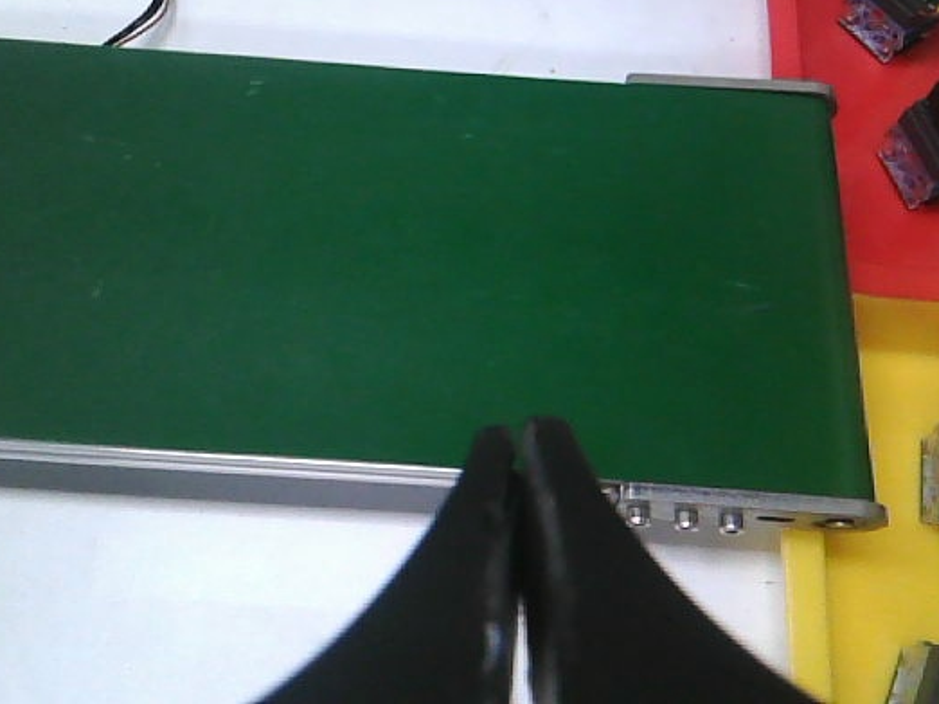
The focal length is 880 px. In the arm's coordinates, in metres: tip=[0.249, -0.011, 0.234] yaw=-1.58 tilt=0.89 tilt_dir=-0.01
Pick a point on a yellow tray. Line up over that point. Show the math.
Yellow tray: pixel (884, 433)
Spot straight below the gripper: (539, 644)
Error right in the image: about 0.134 m
Error up in the image: about 0.081 m
Image right, in the arm's axes = (cos(yaw), sin(yaw)) = (cos(-1.58), sin(-1.58)) = (-0.009, -1.000)
Image up, in the arm's axes = (-sin(yaw), cos(yaw)) = (1.000, -0.009)
Move = error right * image right + error up * image up = 0.134 * (-0.009, -1.000) + 0.081 * (1.000, -0.009) = (0.080, -0.135) m
New position = tip + move = (0.249, -0.011) + (0.080, -0.135) = (0.329, -0.146) m
Length of the move = sqrt(0.080^2 + (-0.135)^2) = 0.157 m
Lined up before the move (within 0.02 m)? 0.157 >= 0.02, so no
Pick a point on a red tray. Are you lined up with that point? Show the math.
Red tray: pixel (862, 236)
Spot straight below the gripper: (539, 644)
Error right in the image: about 0.141 m
Error up in the image: about 0.165 m
Image right, in the arm's axes = (cos(yaw), sin(yaw)) = (cos(-1.58), sin(-1.58)) = (-0.009, -1.000)
Image up, in the arm's axes = (-sin(yaw), cos(yaw)) = (1.000, -0.009)
Move = error right * image right + error up * image up = 0.141 * (-0.009, -1.000) + 0.165 * (1.000, -0.009) = (0.164, -0.142) m
New position = tip + move = (0.249, -0.011) + (0.164, -0.142) = (0.413, -0.153) m
Length of the move = sqrt(0.164^2 + (-0.142)^2) = 0.217 m
Lined up (within 0.02 m)? 0.217 >= 0.02, so no
